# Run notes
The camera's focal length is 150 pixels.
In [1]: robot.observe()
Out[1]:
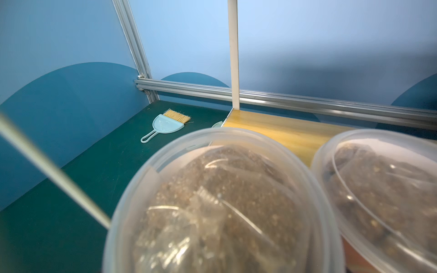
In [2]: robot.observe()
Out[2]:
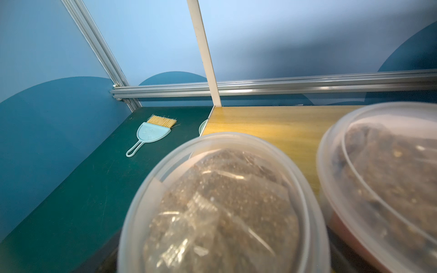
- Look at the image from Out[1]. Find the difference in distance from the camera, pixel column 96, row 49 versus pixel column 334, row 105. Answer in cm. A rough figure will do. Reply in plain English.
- Behind pixel column 334, row 105, at a greater camera distance, sits pixel column 96, row 49, by 9 cm.
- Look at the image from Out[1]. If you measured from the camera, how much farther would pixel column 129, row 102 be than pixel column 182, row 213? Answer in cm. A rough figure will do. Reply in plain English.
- The front-to-back separation from pixel column 182, row 213 back to pixel column 129, row 102 is 51 cm.
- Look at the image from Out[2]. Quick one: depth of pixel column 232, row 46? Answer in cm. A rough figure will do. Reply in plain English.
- The estimated depth of pixel column 232, row 46 from the camera is 40 cm.
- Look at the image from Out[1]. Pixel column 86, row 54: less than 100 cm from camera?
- Yes
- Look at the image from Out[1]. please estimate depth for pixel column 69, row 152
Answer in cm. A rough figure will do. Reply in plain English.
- Pixel column 69, row 152 sits 43 cm from the camera.
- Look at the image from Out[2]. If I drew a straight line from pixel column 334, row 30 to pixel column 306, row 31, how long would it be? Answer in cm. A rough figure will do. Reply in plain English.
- The segment joining pixel column 334, row 30 and pixel column 306, row 31 has a length of 5 cm.
